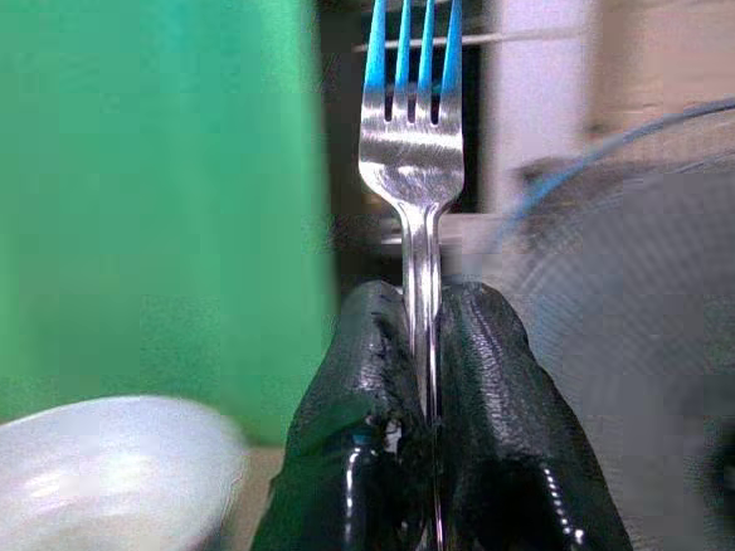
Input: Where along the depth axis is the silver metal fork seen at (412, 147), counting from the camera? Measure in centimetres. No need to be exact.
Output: 12 centimetres.
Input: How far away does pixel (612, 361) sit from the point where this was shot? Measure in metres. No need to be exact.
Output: 0.29 metres.
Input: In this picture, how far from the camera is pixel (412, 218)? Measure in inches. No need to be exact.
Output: 4 inches.
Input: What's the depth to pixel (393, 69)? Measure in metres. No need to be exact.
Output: 0.12 metres.
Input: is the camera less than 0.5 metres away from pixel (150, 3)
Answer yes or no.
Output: Yes.
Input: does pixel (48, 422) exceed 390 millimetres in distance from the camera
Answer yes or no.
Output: No.
